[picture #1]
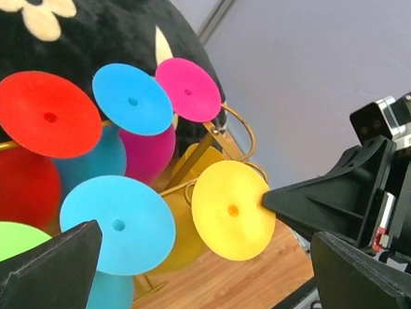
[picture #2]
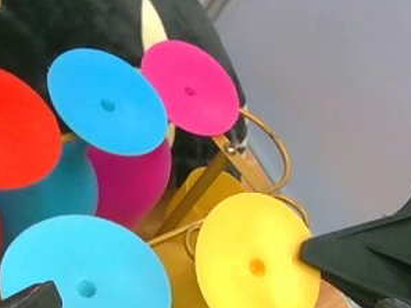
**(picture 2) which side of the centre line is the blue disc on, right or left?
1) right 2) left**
2

